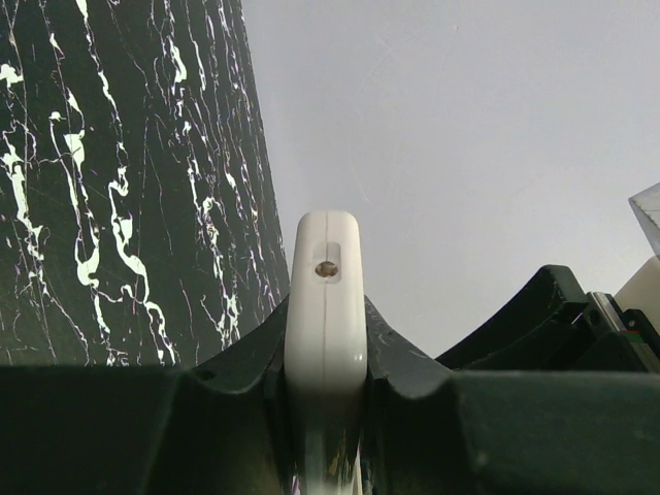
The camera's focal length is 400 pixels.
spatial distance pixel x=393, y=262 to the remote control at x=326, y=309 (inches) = 26
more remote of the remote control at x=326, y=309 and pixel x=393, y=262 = pixel x=393, y=262
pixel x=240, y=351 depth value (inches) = 4
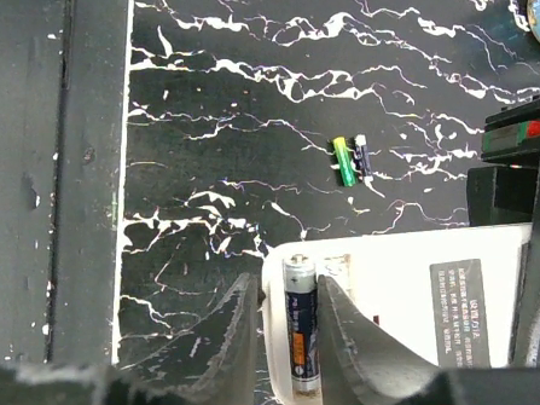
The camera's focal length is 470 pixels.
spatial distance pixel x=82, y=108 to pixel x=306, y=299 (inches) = 10
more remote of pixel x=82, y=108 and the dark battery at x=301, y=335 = pixel x=82, y=108
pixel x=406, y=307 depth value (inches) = 6
